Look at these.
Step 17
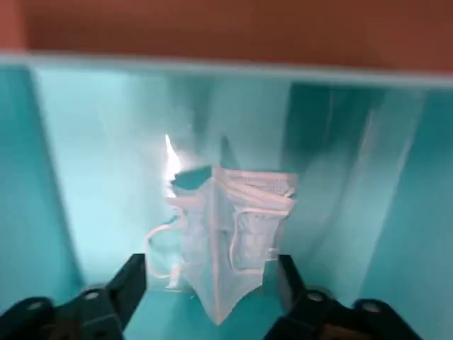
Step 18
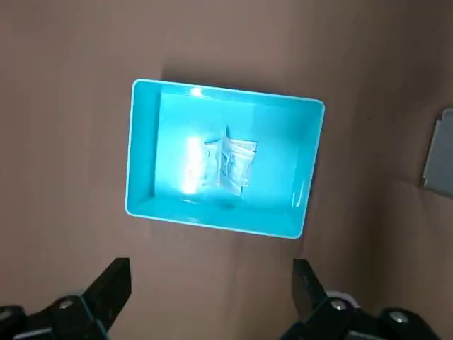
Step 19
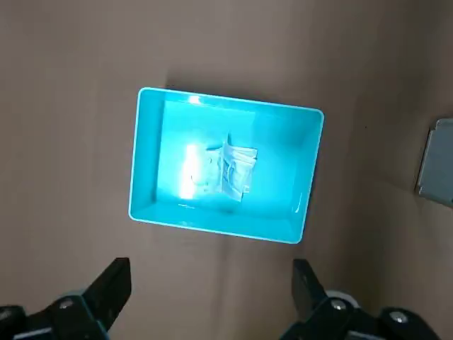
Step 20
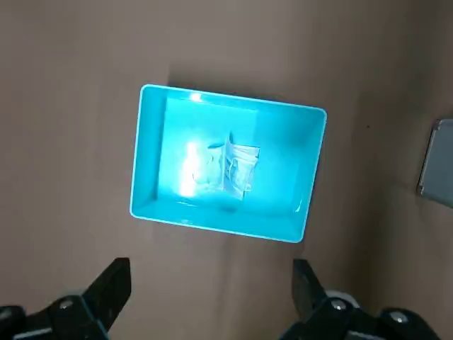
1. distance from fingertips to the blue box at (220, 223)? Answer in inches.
14.8
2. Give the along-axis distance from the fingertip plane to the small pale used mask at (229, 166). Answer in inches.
16.8
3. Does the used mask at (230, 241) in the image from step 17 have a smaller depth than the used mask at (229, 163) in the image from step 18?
Yes
